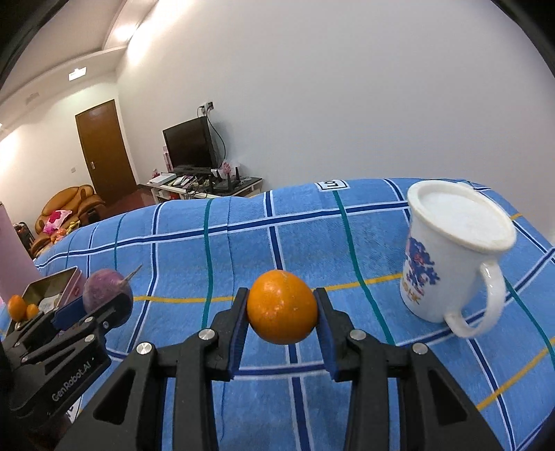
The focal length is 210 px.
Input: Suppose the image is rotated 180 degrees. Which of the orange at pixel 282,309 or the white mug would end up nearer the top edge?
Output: the orange
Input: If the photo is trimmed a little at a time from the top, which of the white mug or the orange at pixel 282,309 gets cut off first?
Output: the white mug
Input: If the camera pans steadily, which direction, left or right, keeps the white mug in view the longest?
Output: right
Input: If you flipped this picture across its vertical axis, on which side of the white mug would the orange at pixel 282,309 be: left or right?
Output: right
